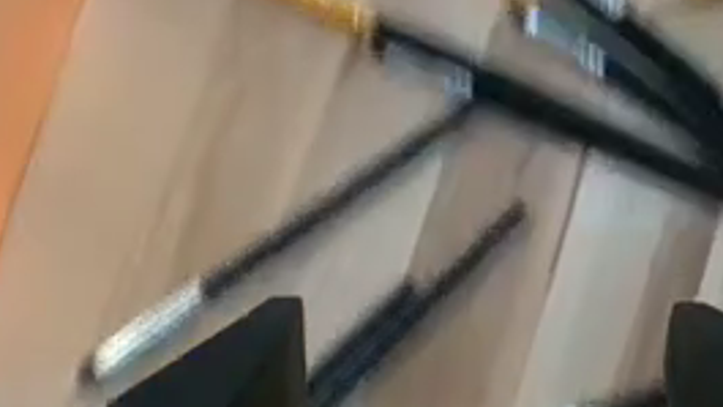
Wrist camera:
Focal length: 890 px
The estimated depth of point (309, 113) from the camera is 29.4 cm.
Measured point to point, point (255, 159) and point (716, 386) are 21.8 cm apart.
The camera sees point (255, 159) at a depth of 29.3 cm.
